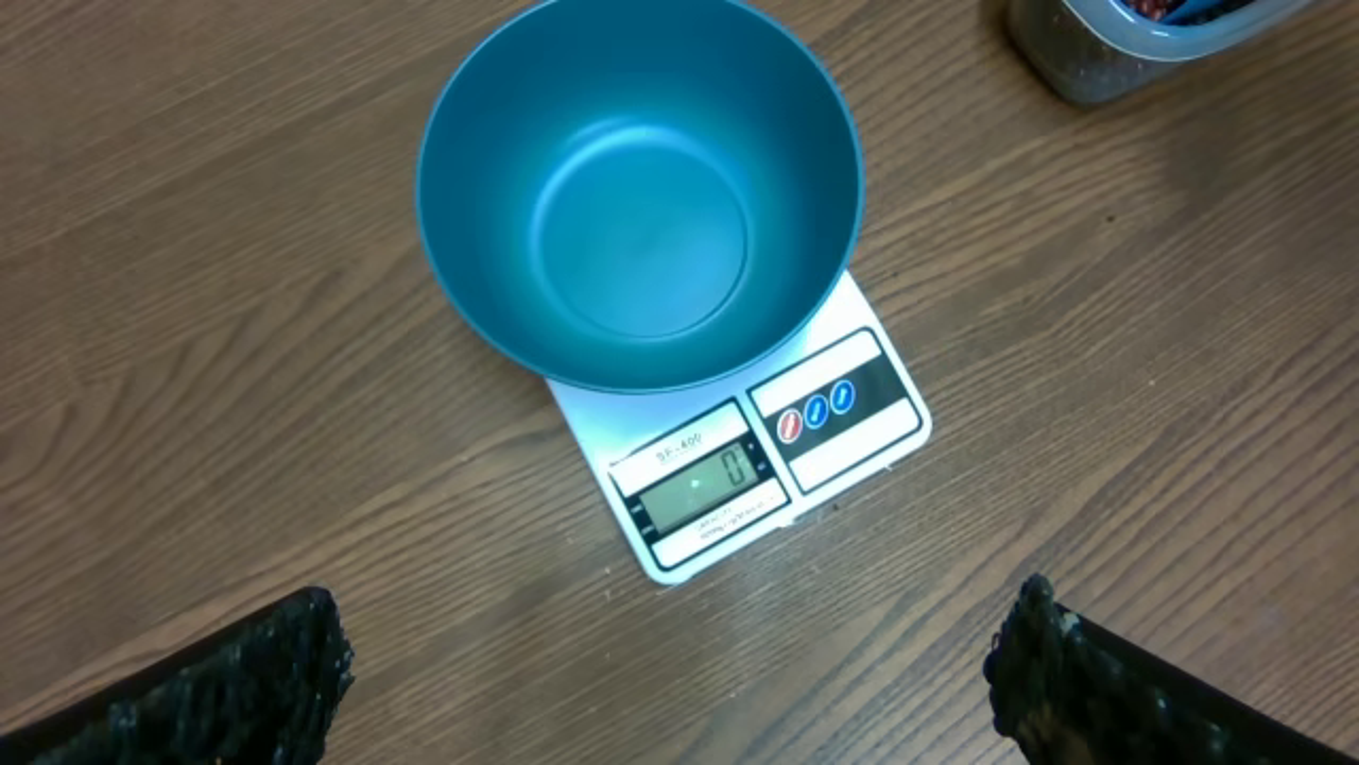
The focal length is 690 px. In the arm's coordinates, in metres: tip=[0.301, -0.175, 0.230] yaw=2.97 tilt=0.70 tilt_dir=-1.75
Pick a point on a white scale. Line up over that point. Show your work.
White scale: pixel (725, 455)
Spot straight below the gripper: (673, 576)
Error right in the image ≈ 0.022 m
Error up in the image ≈ 0.054 m
Image right, in the arm's axes = (cos(yaw), sin(yaw)) = (cos(2.97), sin(2.97)) = (-0.985, 0.171)
Image up, in the arm's axes = (-sin(yaw), cos(yaw)) = (-0.171, -0.985)
Move = error right × image right + error up × image up = 0.022 × (-0.985, 0.171) + 0.054 × (-0.171, -0.985) = (-0.031, -0.049) m
New position = tip + move = (0.301, -0.175) + (-0.031, -0.049) = (0.270, -0.224) m
Distance to move = √((-0.031)² + (-0.049)²) = 0.058 m
Lined up before moving (within 0.02 m)? 0.058 ≥ 0.02, so no
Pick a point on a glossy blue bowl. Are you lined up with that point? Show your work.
Glossy blue bowl: pixel (640, 177)
Spot straight below the gripper: (673, 576)
Error right in the image ≈ -0.019 m
Error up in the image ≈ 0.184 m
Image right, in the arm's axes = (cos(yaw), sin(yaw)) = (cos(2.97), sin(2.97)) = (-0.985, 0.171)
Image up, in the arm's axes = (-sin(yaw), cos(yaw)) = (-0.171, -0.985)
Move = error right × image right + error up × image up = -0.019 × (-0.985, 0.171) + 0.184 × (-0.171, -0.985) = (-0.013, -0.184) m
New position = tip + move = (0.301, -0.175) + (-0.013, -0.184) = (0.288, -0.359) m
Distance to move = √((-0.013)² + (-0.184)²) = 0.184 m
Lined up (within 0.02 m)? 0.184 ≥ 0.02, so no
